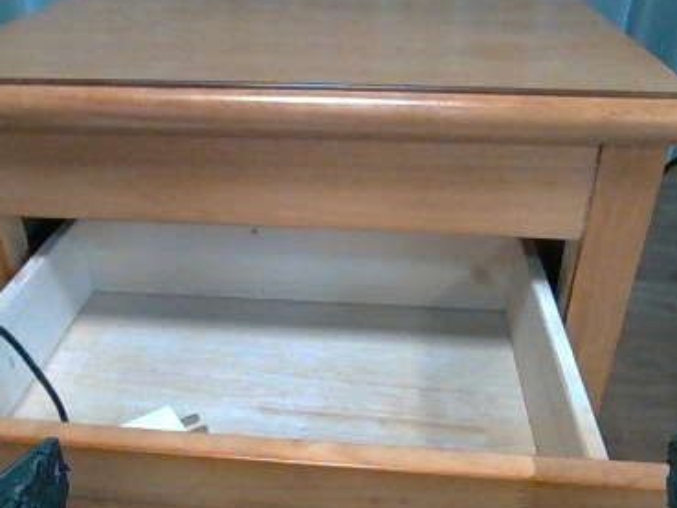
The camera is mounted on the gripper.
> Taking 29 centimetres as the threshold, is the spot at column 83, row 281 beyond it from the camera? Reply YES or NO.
YES.
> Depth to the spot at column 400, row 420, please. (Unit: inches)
About 18.0 inches.
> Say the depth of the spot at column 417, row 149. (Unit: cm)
42.0 centimetres.
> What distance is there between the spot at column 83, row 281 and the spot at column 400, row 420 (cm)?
They're about 27.5 centimetres apart.
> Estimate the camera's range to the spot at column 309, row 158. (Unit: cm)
That's 42.8 centimetres.
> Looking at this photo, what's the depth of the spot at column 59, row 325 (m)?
Roughly 0.518 metres.
